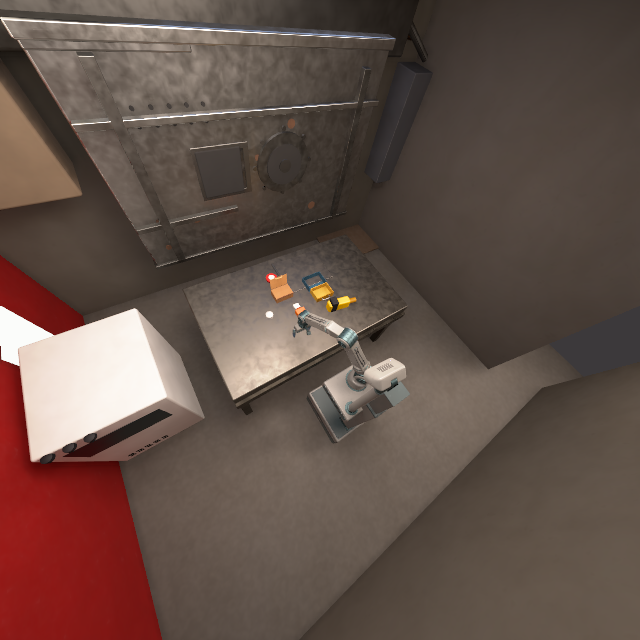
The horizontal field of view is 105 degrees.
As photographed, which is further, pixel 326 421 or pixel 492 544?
pixel 326 421

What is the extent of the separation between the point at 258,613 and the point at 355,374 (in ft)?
6.021

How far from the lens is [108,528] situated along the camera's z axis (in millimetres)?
1573

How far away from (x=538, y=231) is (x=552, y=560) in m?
2.212

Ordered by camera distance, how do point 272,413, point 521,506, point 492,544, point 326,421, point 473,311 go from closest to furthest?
point 492,544 < point 521,506 < point 326,421 < point 272,413 < point 473,311

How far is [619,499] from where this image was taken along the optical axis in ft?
3.912

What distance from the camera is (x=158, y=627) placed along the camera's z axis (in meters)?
1.593

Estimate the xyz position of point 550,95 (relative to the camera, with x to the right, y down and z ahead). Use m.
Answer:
(1.608, -1.566, 1.690)

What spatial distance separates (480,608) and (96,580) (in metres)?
1.989

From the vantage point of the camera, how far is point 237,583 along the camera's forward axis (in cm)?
175.5

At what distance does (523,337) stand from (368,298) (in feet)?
5.569

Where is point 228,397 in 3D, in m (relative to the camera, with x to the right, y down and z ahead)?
(-0.892, 0.755, 2.361)

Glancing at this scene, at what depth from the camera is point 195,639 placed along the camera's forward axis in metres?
1.600

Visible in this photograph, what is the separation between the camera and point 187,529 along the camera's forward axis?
6.084ft

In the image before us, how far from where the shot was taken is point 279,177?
196.2 centimetres

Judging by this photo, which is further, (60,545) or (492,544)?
(492,544)

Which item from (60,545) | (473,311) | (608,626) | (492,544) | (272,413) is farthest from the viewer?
(473,311)

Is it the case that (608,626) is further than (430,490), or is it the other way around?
(430,490)

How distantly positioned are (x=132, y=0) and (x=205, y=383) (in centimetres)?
251.4

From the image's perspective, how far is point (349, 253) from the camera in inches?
97.97

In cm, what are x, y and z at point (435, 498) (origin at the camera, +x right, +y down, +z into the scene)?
(105.2, 162.6, 220.7)

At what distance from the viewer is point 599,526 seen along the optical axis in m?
1.137

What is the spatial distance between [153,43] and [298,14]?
1.023 meters
